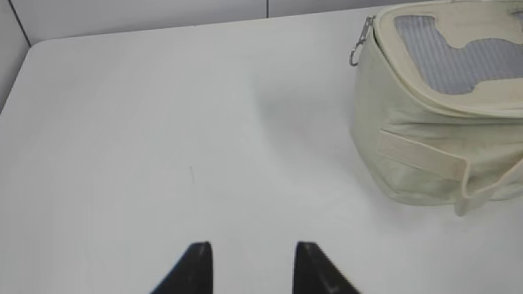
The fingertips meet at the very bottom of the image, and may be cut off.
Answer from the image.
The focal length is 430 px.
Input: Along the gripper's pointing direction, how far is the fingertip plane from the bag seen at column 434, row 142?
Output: Looks like 245 millimeters.
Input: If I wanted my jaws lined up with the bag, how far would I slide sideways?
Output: Estimate: 157 millimeters right.
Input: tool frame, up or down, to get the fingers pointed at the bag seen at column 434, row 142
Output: It's down in the gripper's frame.
